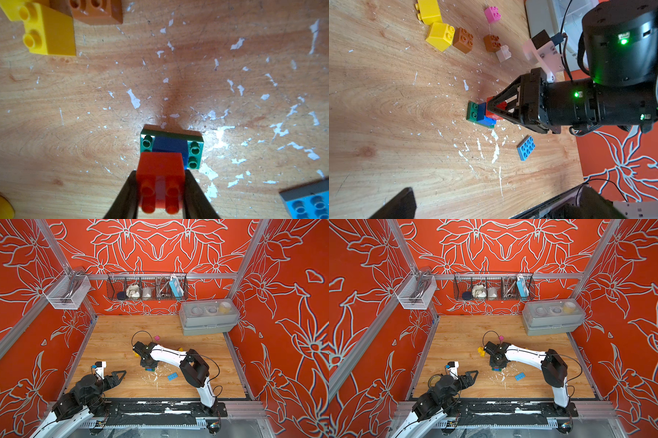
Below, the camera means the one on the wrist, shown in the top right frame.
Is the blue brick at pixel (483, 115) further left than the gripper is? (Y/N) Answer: Y
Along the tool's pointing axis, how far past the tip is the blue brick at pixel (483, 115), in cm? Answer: around 19.9 cm
